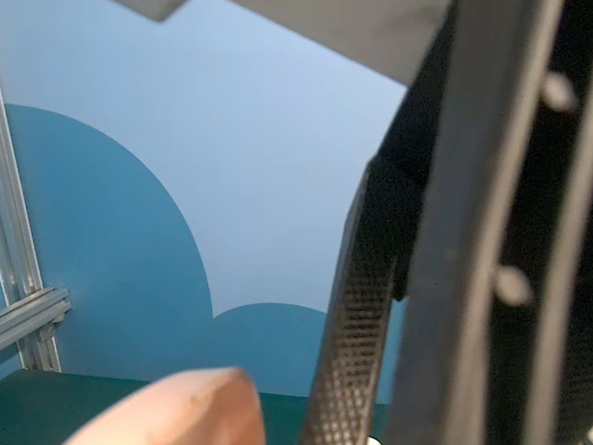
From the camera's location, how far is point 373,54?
0.328 feet

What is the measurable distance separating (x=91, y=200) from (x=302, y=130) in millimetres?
288

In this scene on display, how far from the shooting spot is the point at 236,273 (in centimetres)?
64.7

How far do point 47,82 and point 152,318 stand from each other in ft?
0.95

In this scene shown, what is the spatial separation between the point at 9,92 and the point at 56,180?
9.8 cm

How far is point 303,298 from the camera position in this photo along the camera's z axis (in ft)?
2.09

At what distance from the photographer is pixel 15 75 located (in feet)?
2.10

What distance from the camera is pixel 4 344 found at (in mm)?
595

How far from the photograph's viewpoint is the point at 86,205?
2.176 ft

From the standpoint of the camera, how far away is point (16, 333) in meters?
0.62

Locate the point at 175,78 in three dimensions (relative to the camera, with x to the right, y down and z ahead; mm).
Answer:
(-132, -145, 606)

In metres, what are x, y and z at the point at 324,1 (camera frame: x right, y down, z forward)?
(0.006, -0.035, 0.092)

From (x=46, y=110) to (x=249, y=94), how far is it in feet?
0.81

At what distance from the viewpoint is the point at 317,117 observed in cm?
58.4

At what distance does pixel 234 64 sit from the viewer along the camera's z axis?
59.0cm

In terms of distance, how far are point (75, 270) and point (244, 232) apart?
243 mm

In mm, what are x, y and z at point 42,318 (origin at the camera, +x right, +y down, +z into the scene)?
(-330, 124, 657)

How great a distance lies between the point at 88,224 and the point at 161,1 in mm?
630
